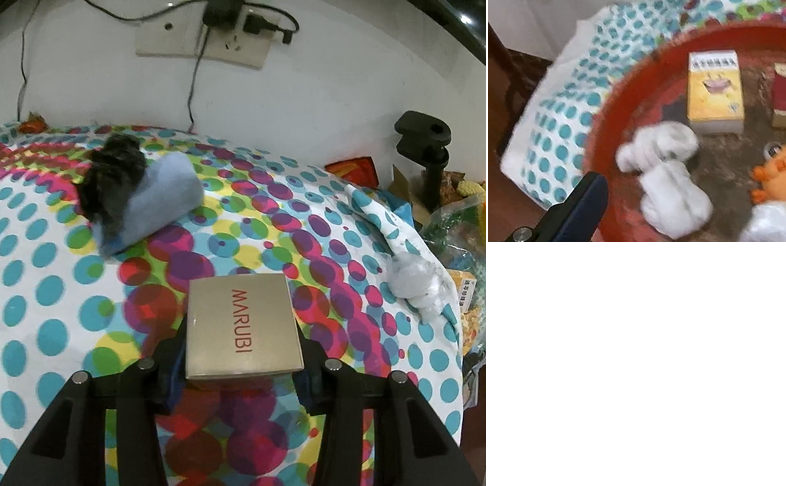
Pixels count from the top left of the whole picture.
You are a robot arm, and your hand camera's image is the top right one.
[request] How far off is the spot at pixel [725, 68] from whoever took this picture (m)? Return JSON.
[reply] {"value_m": 0.28}
[request] Is the yellow box at [714, 95] further away from the camera than the spot at pixel [494, 53]? Return JSON.
[reply] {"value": false}
[request] Find the depth of the spot at pixel [567, 222]. Report lengths in m. Return JSON.
[reply] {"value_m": 0.09}
[request] Please report the distance between the lens and the spot at pixel [705, 99]. Report lengths in m. Return JSON.
[reply] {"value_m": 0.26}
